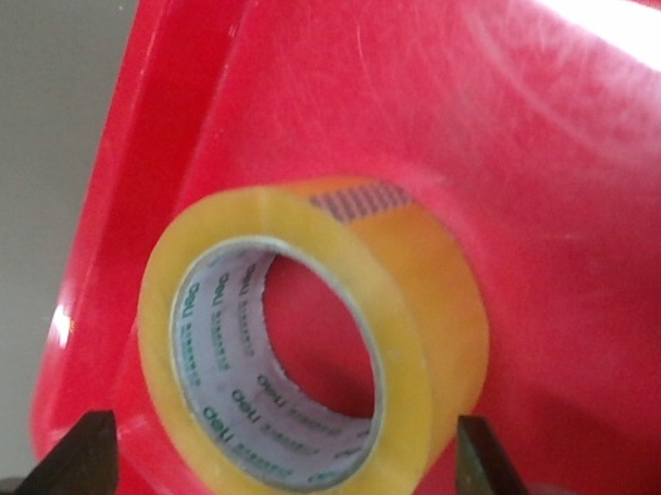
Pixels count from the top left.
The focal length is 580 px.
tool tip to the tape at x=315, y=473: 0.033 m
